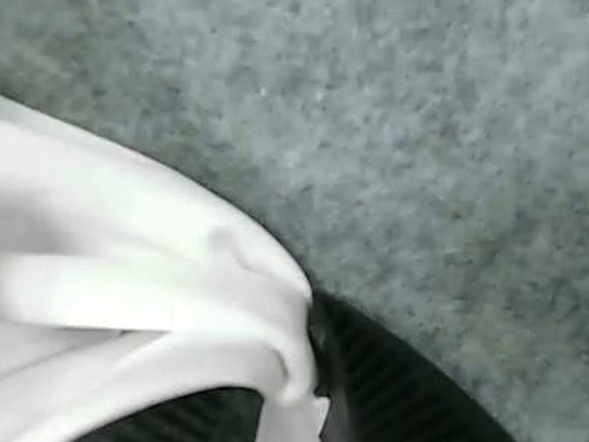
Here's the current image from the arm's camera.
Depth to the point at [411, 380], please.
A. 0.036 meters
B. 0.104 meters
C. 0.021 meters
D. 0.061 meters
B

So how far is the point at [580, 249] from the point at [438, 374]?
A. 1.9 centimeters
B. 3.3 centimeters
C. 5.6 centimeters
B

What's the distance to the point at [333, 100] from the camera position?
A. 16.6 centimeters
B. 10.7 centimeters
B

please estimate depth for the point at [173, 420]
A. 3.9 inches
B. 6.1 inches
A

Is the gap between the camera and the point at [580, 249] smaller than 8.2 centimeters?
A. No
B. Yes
A

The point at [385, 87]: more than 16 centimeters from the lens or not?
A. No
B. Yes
A

